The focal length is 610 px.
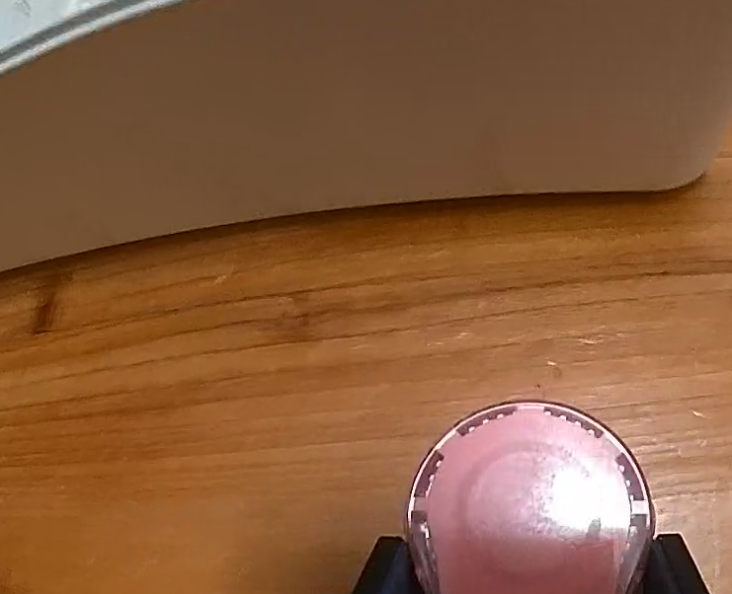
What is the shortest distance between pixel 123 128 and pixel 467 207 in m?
0.089

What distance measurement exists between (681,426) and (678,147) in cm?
6.4

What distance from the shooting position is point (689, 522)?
0.355ft

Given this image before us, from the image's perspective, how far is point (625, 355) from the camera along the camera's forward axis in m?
0.129

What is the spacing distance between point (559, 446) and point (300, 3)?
0.091 metres

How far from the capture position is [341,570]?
0.405 ft

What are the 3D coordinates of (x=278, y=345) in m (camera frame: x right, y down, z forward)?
(-0.022, 0.012, 0.153)

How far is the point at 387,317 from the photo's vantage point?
0.149 m

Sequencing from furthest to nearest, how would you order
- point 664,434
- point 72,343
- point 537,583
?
point 72,343
point 664,434
point 537,583

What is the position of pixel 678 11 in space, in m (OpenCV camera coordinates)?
(0.049, -0.052, 0.087)

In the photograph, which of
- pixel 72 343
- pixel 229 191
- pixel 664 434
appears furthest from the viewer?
pixel 72 343

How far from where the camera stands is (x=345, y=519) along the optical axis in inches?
5.06

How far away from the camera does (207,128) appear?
131mm

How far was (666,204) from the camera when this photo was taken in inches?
5.68

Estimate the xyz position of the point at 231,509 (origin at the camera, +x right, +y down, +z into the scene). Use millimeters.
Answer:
(-34, 48, 137)

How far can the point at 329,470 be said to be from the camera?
135 mm

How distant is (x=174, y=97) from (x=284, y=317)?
0.208 feet

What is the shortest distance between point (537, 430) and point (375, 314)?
0.186 feet

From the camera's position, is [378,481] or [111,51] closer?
[111,51]

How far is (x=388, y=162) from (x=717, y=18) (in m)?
0.078

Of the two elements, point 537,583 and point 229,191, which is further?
point 229,191

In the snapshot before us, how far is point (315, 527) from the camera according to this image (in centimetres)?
13.0

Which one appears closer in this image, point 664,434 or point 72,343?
point 664,434
